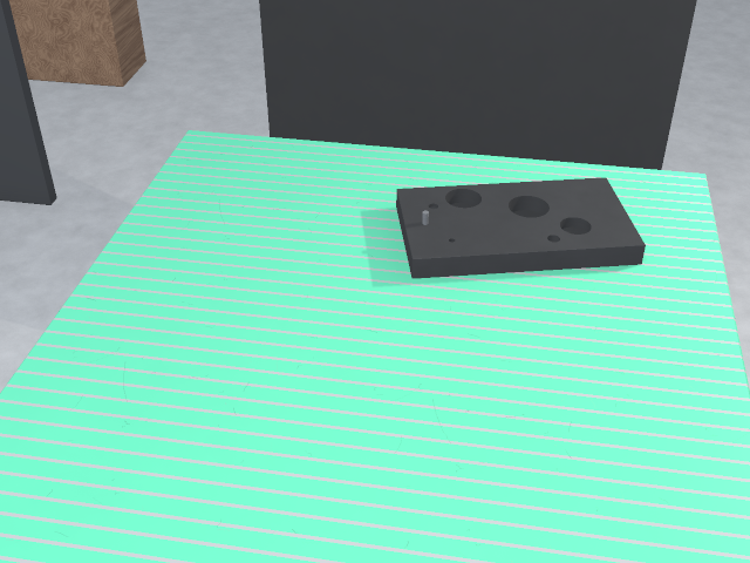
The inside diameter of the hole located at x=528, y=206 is 4 cm.
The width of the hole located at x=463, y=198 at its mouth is 4 cm.
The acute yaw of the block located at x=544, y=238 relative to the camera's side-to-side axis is 6°.
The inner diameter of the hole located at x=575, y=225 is 3 cm.
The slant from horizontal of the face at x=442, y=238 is 0°.
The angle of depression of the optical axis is 37°.
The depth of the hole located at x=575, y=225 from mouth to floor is 1 cm.
